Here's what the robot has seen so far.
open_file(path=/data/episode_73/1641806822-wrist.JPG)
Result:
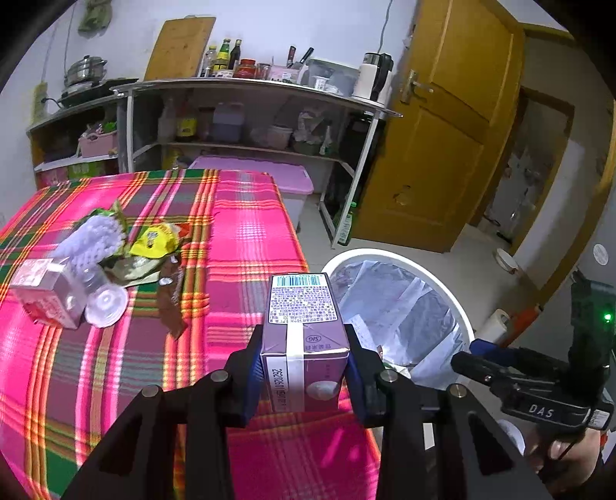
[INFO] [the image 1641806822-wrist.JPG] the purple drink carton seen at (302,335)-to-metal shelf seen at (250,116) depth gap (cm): 94.1
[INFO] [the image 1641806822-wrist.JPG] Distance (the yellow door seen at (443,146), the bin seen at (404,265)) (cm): 106.7
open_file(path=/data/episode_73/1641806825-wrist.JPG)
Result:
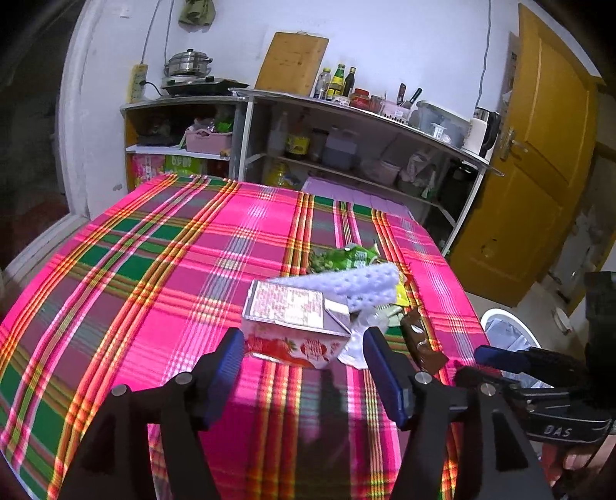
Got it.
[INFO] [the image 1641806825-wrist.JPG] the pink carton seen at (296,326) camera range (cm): 14.4
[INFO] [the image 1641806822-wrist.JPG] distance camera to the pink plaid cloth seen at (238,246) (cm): 25.4
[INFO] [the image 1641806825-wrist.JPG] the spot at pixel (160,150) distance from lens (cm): 92.1
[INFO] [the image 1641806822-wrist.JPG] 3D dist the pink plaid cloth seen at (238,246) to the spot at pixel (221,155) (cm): 105.4
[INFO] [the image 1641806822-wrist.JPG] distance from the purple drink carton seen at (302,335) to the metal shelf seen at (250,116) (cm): 129.5
